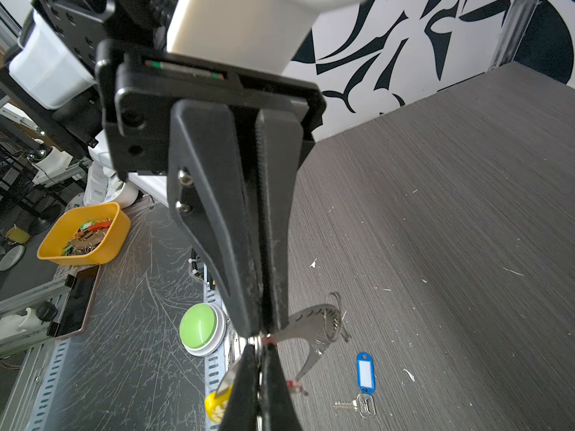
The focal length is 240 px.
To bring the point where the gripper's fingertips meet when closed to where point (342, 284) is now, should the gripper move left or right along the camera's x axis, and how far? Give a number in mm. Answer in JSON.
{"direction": "right", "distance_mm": 106}

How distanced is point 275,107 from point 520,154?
1.973 feet

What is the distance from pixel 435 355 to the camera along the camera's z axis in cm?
35.9

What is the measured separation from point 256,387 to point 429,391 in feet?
1.21

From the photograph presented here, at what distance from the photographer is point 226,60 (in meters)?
0.10

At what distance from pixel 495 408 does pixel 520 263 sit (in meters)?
0.20

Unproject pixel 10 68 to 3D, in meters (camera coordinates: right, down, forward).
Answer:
(-0.256, -0.129, 0.195)

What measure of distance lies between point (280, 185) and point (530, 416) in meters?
0.42

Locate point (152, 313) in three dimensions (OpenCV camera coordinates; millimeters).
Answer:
(-288, 194, 480)

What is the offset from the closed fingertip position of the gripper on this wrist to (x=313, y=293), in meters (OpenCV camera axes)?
(0.056, 0.080, 0.348)

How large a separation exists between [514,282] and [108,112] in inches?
20.25

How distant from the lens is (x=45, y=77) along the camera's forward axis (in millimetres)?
188

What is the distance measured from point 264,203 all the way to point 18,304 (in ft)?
2.85

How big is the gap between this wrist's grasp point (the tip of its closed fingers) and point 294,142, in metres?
0.08

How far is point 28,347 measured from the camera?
1.617 feet

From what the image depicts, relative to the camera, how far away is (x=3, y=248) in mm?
1984

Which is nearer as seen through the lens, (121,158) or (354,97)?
(121,158)

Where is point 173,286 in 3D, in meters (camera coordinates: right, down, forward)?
(-0.254, 0.147, 0.506)

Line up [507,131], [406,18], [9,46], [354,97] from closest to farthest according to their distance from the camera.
[9,46], [507,131], [406,18], [354,97]

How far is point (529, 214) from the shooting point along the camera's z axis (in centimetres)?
44.5

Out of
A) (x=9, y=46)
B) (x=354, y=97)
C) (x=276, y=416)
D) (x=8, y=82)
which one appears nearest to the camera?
(x=276, y=416)

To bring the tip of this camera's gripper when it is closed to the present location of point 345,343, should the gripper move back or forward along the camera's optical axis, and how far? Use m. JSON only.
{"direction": "forward", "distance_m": 0.294}

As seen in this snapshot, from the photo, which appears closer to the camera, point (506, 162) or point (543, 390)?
point (543, 390)

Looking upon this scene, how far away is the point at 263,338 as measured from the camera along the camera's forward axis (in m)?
0.09

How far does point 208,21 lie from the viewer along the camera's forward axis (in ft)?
0.27

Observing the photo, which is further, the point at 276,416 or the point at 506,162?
the point at 506,162

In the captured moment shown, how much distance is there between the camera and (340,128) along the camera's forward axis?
0.75 m
